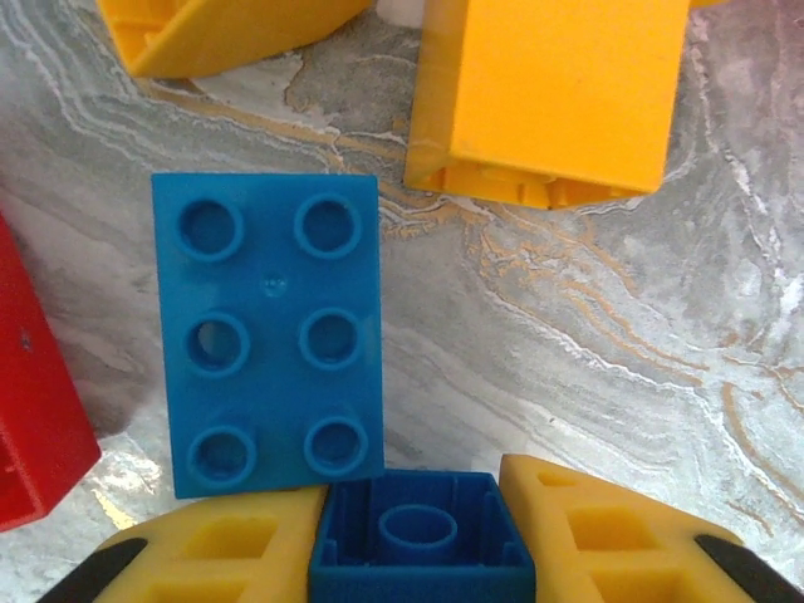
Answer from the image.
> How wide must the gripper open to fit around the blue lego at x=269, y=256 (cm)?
The blue lego at x=269, y=256: about 3.0 cm.
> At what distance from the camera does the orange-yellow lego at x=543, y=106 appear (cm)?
About 6.5 cm from the camera.
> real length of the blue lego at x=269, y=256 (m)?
About 0.045 m, I think.
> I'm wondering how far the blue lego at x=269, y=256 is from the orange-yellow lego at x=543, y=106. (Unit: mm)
Roughly 42 mm in a straight line.
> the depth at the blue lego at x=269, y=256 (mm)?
The blue lego at x=269, y=256 sits about 69 mm away.
